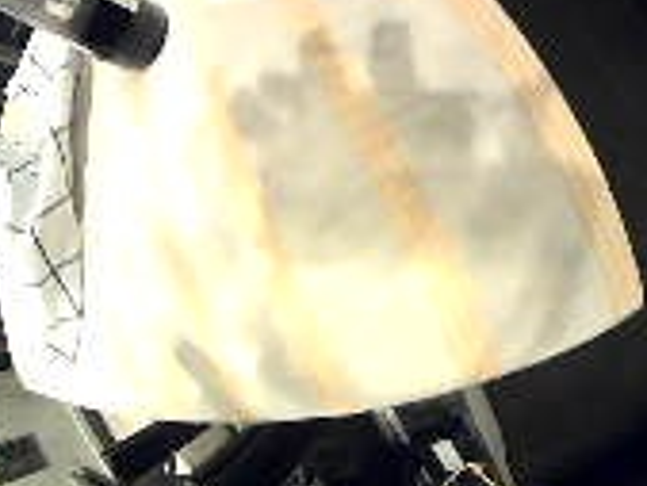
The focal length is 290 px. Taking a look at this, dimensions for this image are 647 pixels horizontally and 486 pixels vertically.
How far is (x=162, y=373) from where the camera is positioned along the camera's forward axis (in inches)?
7.56

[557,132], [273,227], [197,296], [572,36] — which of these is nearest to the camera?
[557,132]

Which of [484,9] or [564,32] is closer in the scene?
[484,9]

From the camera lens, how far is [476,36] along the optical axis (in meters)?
0.09

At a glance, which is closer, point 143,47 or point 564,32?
point 143,47

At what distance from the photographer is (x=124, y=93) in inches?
7.46

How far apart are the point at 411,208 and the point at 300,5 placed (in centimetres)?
12.0

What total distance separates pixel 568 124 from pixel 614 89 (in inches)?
31.93

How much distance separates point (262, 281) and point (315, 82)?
9.9cm

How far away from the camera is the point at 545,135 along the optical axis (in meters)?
0.09

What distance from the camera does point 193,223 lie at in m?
0.16

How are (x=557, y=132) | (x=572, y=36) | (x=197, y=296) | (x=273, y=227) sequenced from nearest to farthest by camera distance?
(x=557, y=132)
(x=273, y=227)
(x=197, y=296)
(x=572, y=36)

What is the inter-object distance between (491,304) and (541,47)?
83.1 cm

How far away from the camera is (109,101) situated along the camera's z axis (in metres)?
0.20

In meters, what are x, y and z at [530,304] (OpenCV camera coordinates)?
(0.078, 0.027, 0.095)

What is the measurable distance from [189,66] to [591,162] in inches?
8.70

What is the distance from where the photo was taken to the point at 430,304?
11.1 cm

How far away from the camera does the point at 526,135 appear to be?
0.09m

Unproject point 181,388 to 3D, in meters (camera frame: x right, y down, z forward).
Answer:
(-0.099, 0.103, 0.184)

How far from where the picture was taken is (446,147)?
102 mm

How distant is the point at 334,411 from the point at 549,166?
144 millimetres

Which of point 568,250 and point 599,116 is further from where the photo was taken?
point 599,116

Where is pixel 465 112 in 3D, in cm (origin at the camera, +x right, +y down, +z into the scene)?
(5.5, -5.0, 9.7)
